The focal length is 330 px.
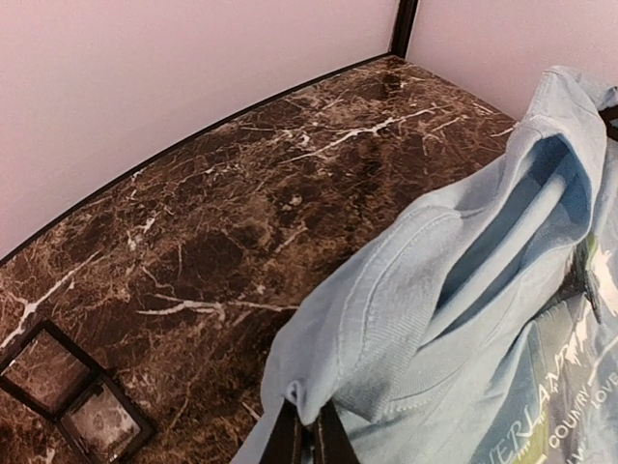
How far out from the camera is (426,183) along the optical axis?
1.238 feet

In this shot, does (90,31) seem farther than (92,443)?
Yes

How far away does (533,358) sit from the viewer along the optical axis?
0.191 metres

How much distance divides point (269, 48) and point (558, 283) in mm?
465

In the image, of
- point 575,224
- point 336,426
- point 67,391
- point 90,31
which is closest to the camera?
point 336,426

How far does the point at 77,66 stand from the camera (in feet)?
0.861

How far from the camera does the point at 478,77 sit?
1.883ft

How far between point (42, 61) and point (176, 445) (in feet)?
1.213

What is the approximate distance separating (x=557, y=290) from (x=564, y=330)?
3.8 centimetres

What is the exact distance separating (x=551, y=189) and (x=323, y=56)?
0.465 meters

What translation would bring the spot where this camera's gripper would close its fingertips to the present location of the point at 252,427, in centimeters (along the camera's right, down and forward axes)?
(-3.8, 9.0, 12.4)

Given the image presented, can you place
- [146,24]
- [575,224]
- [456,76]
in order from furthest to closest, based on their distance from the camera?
[456,76], [146,24], [575,224]

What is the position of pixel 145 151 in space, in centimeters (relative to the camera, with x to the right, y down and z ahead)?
(-20.5, -10.8, 39.5)

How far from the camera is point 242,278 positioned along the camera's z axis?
0.293 metres

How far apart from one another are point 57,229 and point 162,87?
0.213m

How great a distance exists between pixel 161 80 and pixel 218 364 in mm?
327

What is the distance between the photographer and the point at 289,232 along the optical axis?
1.066ft

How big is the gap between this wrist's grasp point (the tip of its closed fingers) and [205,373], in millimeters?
176

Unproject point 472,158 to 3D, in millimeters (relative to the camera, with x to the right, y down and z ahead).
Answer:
(242, -106, 416)

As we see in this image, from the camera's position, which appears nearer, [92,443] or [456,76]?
[92,443]

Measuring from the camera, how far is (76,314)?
0.846 ft

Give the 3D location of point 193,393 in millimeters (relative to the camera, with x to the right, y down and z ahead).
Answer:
(-83, 125, 228)

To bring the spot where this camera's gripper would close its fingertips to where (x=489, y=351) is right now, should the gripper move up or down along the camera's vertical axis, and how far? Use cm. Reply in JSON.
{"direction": "down", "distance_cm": 3.0}

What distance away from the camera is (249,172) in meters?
0.373

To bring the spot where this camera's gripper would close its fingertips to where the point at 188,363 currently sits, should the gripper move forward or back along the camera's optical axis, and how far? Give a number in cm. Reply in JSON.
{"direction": "forward", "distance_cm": 15.1}

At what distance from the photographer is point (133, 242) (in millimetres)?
310

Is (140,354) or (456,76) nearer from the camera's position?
(140,354)
